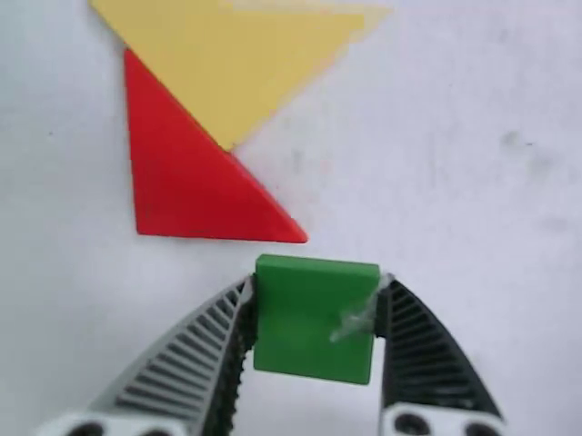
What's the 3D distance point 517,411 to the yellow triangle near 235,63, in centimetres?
22.2 centimeters
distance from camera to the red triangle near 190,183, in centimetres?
15.1 centimeters
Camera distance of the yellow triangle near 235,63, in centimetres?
13.2 centimeters
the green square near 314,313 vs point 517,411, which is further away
Point 517,411
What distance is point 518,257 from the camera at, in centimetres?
17.2 centimeters
